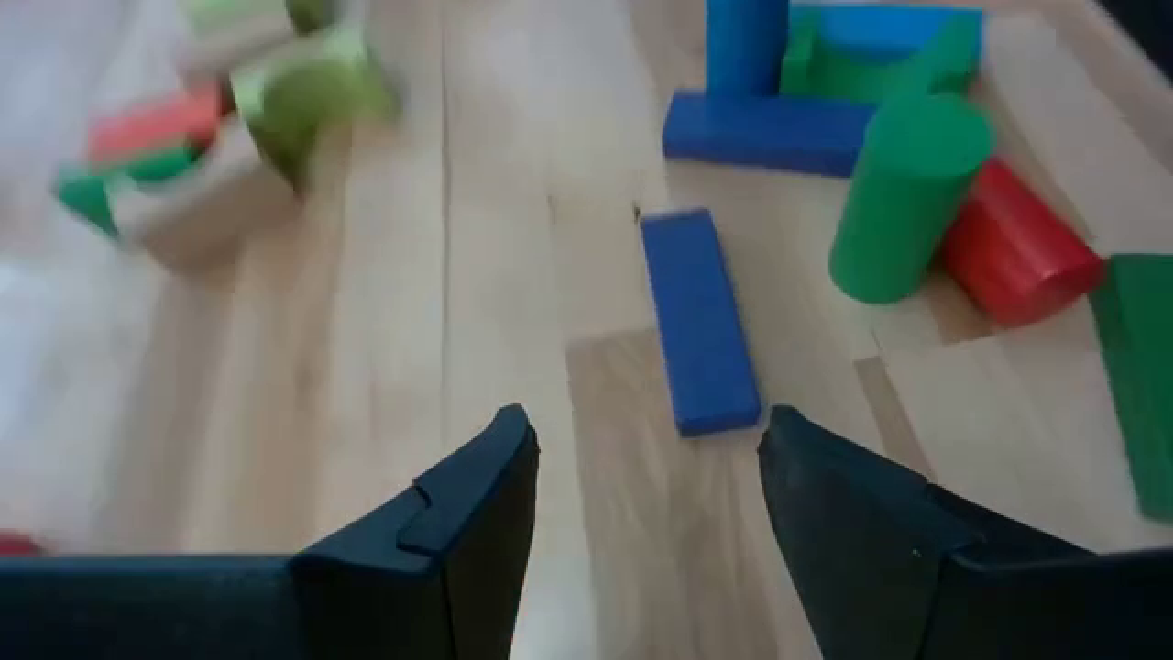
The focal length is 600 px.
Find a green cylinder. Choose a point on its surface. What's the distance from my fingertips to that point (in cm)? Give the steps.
Where the fingertips would meet: pixel (647, 439), depth ≈ 11.0 cm
Green cylinder: pixel (908, 191), depth ≈ 14.7 cm
Forward = object depth − fingertip depth = 14.7 − 11.0 = 3.7 cm
Right of the fingertips ≈ 6.9 cm
Down from the fingertips ≈ -5.5 cm
Straight-line distance = √(forward² + right² + down²) = √(3.7² + 6.9² + (-5.5)²) = 9.6 cm
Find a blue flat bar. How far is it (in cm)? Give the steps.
Position in the image: (701, 345)
Edges: (658, 330), (739, 315)
Size in the image = √((739 − 658)² + (330 − 315)²) = 82 px
Physical size ≈ 2.5 cm
Depth = focal length × physical size / size in the image = 600 × 2.5 / 82 = 18.3 cm
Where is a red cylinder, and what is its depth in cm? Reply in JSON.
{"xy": [1008, 241], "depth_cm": 16.7}
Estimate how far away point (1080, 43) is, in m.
0.228
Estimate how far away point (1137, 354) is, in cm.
15.9
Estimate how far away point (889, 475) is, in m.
0.076
